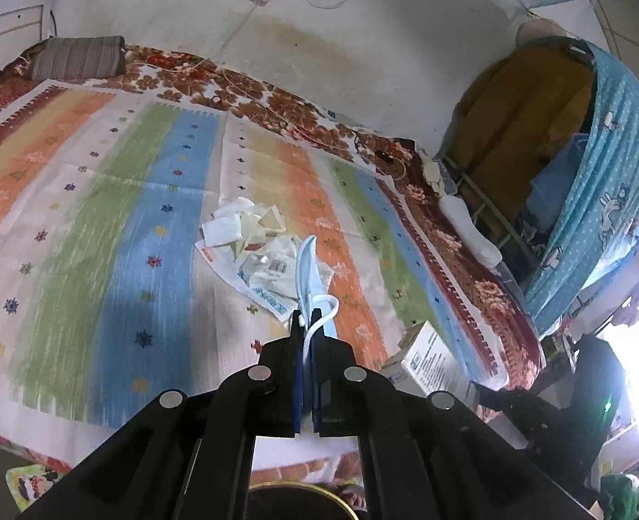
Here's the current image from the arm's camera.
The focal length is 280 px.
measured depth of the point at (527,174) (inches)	34.5
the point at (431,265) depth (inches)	30.3
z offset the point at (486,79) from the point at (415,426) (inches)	37.2
